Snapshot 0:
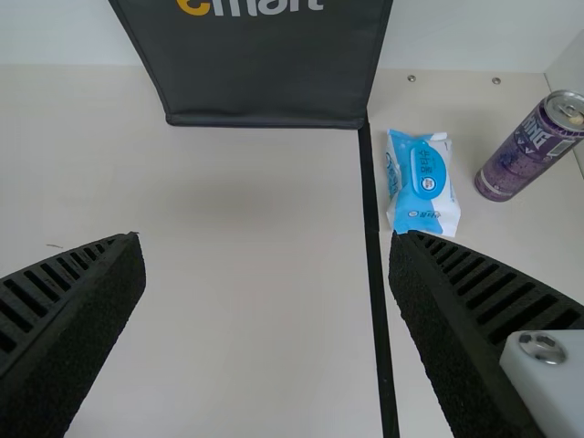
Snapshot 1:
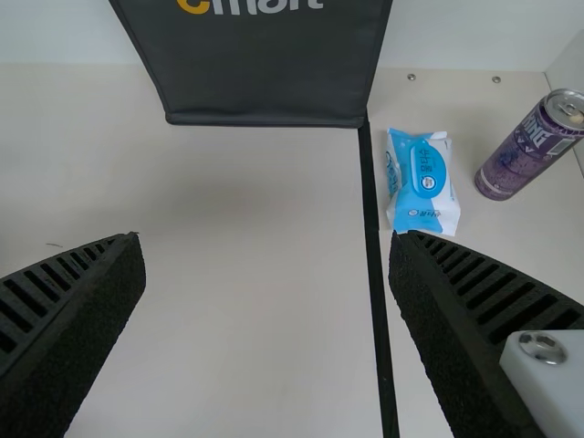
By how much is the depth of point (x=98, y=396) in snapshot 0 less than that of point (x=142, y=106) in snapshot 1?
0.166 m

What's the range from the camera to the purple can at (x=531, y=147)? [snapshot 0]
roughly 0.392 m

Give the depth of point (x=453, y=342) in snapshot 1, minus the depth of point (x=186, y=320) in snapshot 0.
-0.348 m

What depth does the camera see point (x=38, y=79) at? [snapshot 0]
roughly 0.571 m

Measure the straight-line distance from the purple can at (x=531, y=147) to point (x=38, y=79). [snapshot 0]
roughly 0.712 m

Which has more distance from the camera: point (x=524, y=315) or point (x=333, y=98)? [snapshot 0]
point (x=333, y=98)

